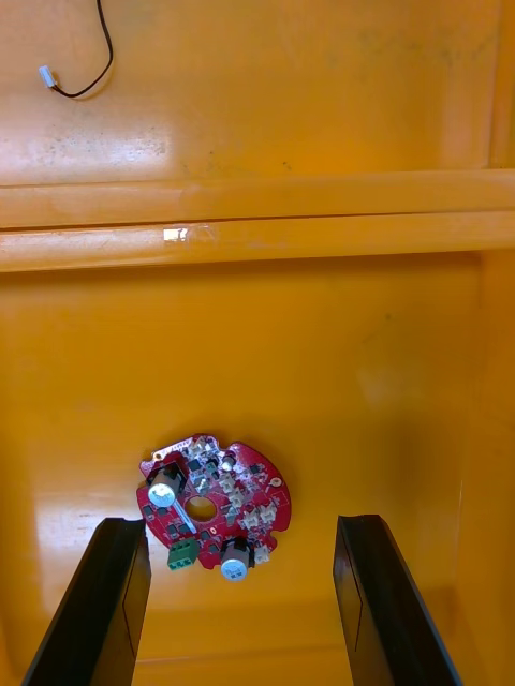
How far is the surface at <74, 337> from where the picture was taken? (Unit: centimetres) 23.2 centimeters.
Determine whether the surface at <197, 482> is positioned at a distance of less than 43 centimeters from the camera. Yep.
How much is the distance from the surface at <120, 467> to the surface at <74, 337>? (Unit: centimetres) 8.3 centimeters.
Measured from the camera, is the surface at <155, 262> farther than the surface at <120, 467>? Nope.
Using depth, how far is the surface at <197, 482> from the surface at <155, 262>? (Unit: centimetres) 13.9 centimeters.
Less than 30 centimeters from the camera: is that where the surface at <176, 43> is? Yep.
